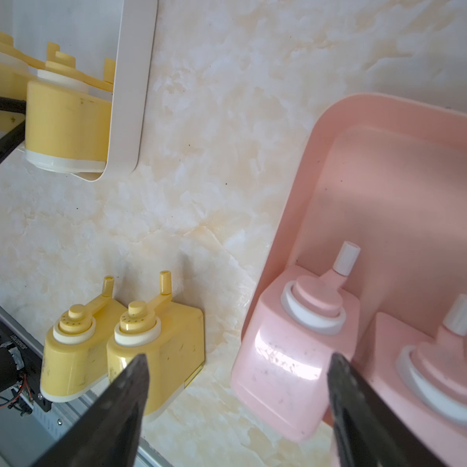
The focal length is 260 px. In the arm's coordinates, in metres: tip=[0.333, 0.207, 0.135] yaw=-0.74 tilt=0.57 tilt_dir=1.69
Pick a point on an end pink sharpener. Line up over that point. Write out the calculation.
End pink sharpener: at (294, 344)
Spot straight below the gripper: (277, 321)
Gap right in the image ~ 0.009 m
Gap up in the image ~ -0.010 m
Image right, in the arm's axes = (cos(yaw), sin(yaw)) = (cos(-0.74), sin(-0.74)) = (0.738, -0.674)
Image up, in the arm's axes = (-sin(yaw), cos(yaw)) = (0.674, 0.738)
Move = gap right * image right + gap up * image up = 0.009 * (0.738, -0.674) + (-0.010) * (0.674, 0.738) = (0.000, -0.013) m
Target = tip + move = (0.333, 0.207) + (0.000, -0.013) = (0.333, 0.194) m
Length of the move = sqrt(0.000**2 + (-0.013)**2) = 0.013 m
Already lined up (within 0.02 m)? 0.013 < 0.02, so yes
